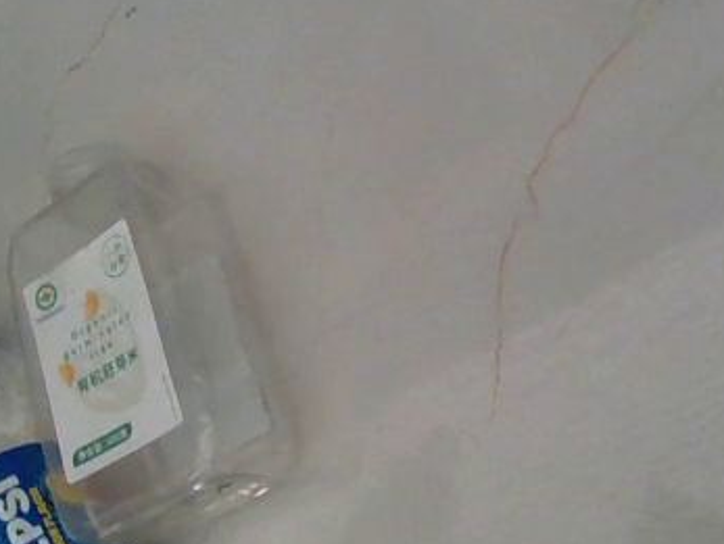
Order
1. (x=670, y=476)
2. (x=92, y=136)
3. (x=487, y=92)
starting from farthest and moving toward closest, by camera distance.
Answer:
(x=92, y=136) > (x=487, y=92) > (x=670, y=476)

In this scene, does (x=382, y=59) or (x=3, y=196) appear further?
(x=3, y=196)

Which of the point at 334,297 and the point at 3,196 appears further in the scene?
the point at 3,196

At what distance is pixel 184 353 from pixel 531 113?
0.154m

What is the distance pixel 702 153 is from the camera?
0.272 meters

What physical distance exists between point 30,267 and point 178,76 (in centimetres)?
11.6

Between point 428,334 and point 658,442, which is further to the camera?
point 428,334

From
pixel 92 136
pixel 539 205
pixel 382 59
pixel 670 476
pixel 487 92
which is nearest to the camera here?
pixel 670 476

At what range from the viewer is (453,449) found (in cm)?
29.3

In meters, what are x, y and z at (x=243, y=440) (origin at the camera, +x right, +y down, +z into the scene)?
(-0.043, 0.062, 0.297)

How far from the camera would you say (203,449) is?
28.8cm

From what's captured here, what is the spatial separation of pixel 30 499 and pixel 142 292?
0.317 feet

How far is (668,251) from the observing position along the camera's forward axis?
271 millimetres

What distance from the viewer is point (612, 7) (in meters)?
0.299

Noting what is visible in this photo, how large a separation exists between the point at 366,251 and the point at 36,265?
0.135 meters

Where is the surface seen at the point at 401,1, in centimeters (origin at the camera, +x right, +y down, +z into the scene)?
(1.7, -11.0, 34.5)

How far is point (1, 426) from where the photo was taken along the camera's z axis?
1.151 ft

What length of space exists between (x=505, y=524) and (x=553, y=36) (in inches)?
7.04

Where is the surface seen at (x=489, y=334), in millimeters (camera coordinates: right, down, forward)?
(46, 23, 296)

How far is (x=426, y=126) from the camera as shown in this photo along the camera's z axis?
327 millimetres

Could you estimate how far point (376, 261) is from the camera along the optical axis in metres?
0.325

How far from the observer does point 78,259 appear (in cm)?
33.3

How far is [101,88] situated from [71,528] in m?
0.219
